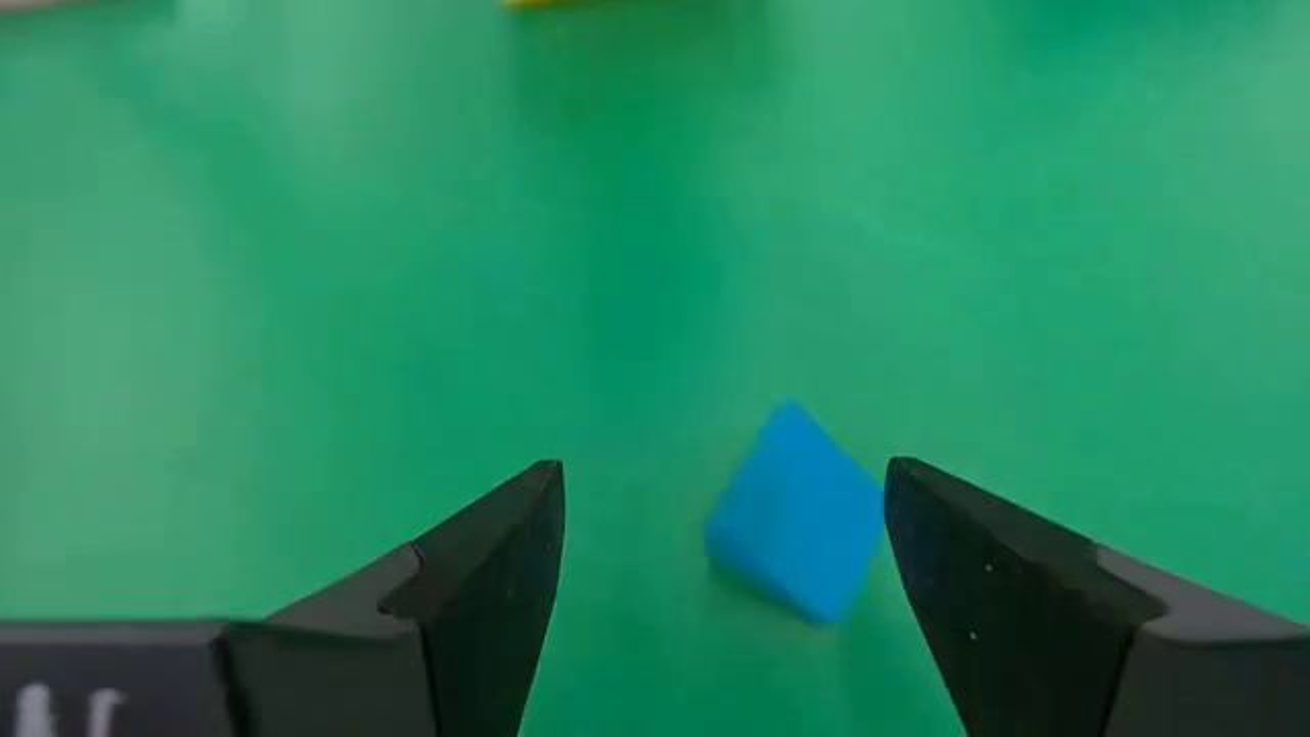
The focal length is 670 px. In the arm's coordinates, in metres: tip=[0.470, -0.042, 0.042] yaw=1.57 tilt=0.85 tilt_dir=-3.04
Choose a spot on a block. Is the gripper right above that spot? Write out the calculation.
Block: pixel (821, 549)
Spot straight below the gripper: (731, 550)
Gap right in the picture ≈ 0.020 m
Gap up in the picture ≈ -0.001 m
Picture right, in the arm's axes = (cos(yaw), sin(yaw)) = (cos(1.57), sin(1.57)) = (0.001, 1.000)
Picture up, in the arm's axes = (-sin(yaw), cos(yaw)) = (-1.000, 0.001)
Move = gap right × picture right + gap up × picture up = 0.020 × (0.001, 1.000) + (-0.001) × (-1.000, 0.001) = (0.001, 0.020) m
Goal = tip + move = (0.470, -0.042) + (0.001, 0.020) = (0.471, -0.022) m
Distance to move = √(0.001² + 0.020²) = 0.02002 m
Lined up (within 0.02 m)? 0.02002 ≥ 0.02, so no
